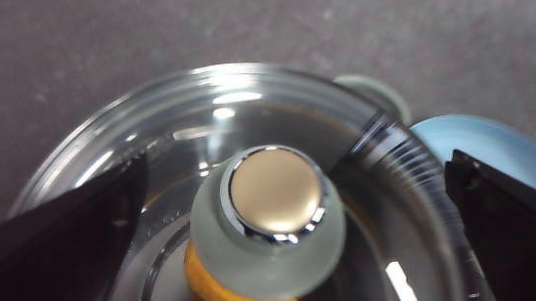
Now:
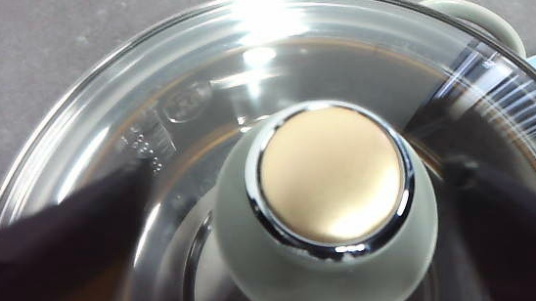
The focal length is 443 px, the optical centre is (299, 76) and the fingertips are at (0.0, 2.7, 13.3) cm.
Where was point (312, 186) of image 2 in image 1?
[264, 198]
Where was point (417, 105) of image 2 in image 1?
[337, 156]
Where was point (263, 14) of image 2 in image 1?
[220, 84]
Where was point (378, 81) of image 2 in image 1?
[305, 136]
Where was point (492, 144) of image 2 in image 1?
[394, 191]
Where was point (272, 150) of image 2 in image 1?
[238, 175]
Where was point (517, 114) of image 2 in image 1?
[411, 170]
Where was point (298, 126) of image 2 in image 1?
[257, 159]
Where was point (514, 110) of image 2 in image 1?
[409, 167]
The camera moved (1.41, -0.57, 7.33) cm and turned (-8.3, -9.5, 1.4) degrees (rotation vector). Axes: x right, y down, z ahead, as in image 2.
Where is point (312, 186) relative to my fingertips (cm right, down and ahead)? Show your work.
Match in image 1: (264, 198)
Lens distortion: small
With the camera's turn undone = (264, 198) rotated by (8.3, 9.5, -1.4) degrees = (340, 131)
Disparity in y = 131 − 186 = -55 px
Pixels from centre = 131 − 76 = 55 px
Depth = (focal length × move down − pixels from centre × move ahead) ÷ disparity = (443 × (-0.57) − 55 × 7.33) ÷ (-55) = (-252.51 − 403.15) ÷ (-55) = -655.66 ÷ (-55) = 11.9 cm
Right of the camera = (x − centre x) × depth ÷ focal length = (312 − 299) × 11.9 ÷ 443 = 0.3 cm
Down from the camera = (y − centre y) × depth ÷ focal length = (186 − 76) × 11.9 ÷ 443 = 3.0 cm
Offset = (right, down, depth) − fingertips = (0.3, 3.0, 11.9) − (0.0, 2.7, 13.3) = (0.3, 0.3, -1.4) cm
Is that point where the fingertips would close? yes
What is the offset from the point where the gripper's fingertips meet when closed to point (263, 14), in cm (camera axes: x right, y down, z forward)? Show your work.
Match in image 1: (220, 84)
Lens distortion: small
With the camera's turn undone = (220, 84) rotated by (8.3, 9.5, -1.4) degrees = (294, 21)
Disparity in x = 294 − 263 = 31 px
Pixels from centre = 294 − 299 = -5 px
Depth = (focal length × move right − pixels from centre × move ahead) ÷ disparity = (443 × 1.41 − (-5) × 7.33) ÷ 31 = (624.63 − (-36.65)) ÷ 31 = 661.28 ÷ 31 = 21.3 cm
Right of the camera = (x − centre x) × depth ÷ focal length = (263 − 299) × 21.3 ÷ 443 = -1.7 cm
Down from the camera = (y − centre y) × depth ÷ focal length = (14 − 76) × 21.3 ÷ 443 = -3.0 cm
Offset = (right, down, depth) − fingertips = (-1.7, -3.0, 21.3) − (0.0, 2.7, 13.3) = (-1.7, -5.7, 8.0) cm
Is that point where the fingertips would close? no
